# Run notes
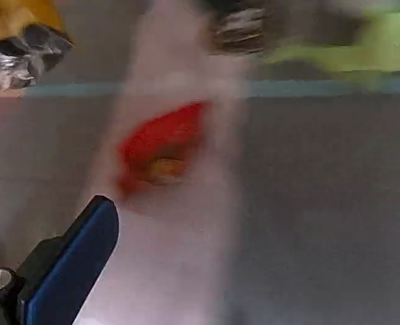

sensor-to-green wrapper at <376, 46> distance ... 213 millimeters
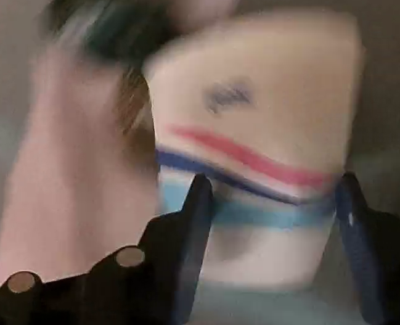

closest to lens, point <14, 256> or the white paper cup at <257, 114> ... the white paper cup at <257, 114>
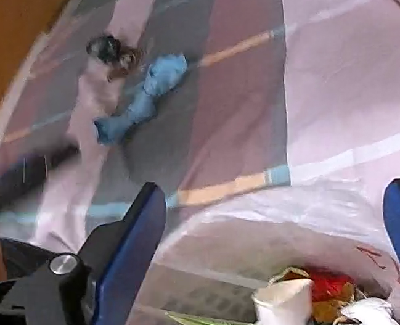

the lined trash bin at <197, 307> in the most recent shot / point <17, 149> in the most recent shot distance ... 525 millimeters
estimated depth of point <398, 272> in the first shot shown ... 184 millimeters
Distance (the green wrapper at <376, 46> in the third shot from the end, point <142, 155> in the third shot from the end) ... 167 millimeters
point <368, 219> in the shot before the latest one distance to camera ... 92 millimeters
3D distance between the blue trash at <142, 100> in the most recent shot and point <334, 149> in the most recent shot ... 267 millimeters
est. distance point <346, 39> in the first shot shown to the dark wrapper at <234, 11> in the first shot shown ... 113 millimeters
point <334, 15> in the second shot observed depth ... 159 millimeters
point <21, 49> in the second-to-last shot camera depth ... 261 millimeters
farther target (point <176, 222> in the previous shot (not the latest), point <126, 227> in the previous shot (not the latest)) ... point <126, 227> in the previous shot (not the latest)
